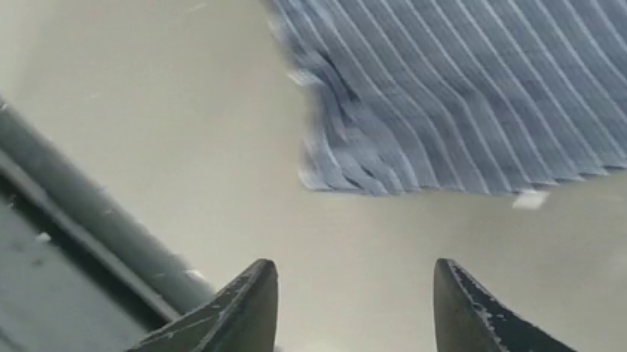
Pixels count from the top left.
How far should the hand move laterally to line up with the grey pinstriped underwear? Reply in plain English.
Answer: Seen from the wrist camera, the grey pinstriped underwear is offset from the fingertips by 0.050 meters right.
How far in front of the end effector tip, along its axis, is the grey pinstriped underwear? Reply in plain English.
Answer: The approach-axis offset between the TCP and the grey pinstriped underwear is 0.081 meters.
